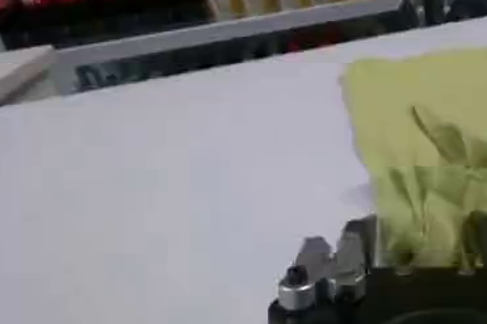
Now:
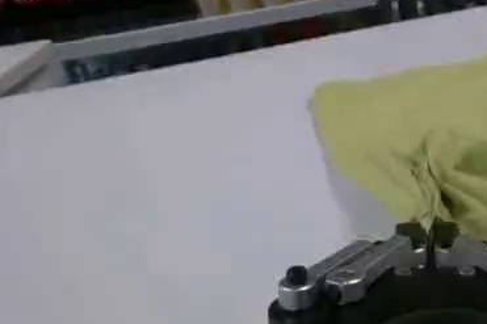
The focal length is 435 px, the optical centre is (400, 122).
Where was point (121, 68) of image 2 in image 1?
[134, 74]
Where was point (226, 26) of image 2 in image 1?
[241, 31]
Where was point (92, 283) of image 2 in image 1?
out of view
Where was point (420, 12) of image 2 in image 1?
[447, 17]
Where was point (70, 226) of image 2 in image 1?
[7, 289]
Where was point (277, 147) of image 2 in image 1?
[282, 182]
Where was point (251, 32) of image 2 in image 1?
[267, 37]
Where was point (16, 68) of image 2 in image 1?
[8, 76]
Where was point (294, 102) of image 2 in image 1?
[306, 122]
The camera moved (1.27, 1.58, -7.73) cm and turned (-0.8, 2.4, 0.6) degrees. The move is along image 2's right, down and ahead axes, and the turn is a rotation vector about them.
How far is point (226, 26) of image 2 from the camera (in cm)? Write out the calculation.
Same point in image 1: (241, 31)
Lens distortion: small
Without the rotation = (241, 31) rotated by (0.8, -2.4, -0.6) degrees = (218, 25)
Disparity in x = 218 - 226 = -8 px, too small to triangulate
Depth by eye ≈ 103.0 cm
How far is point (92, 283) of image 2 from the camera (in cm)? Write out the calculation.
Same point in image 1: out of view, so can't triangulate
Depth by eye ≈ 25.1 cm
